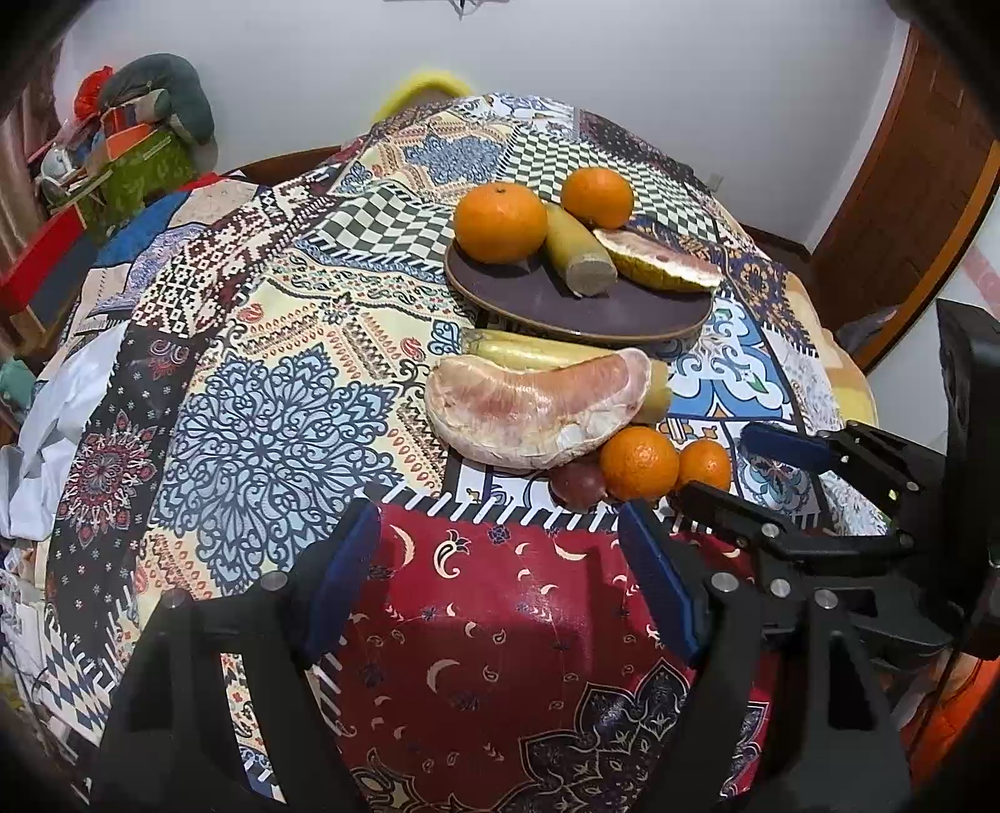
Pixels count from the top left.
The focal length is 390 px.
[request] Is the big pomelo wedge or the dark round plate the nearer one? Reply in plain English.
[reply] the big pomelo wedge
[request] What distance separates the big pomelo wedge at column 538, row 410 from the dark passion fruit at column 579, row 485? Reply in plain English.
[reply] Approximately 1.4 inches.
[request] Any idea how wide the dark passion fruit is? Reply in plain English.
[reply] 0.9 inches or so.
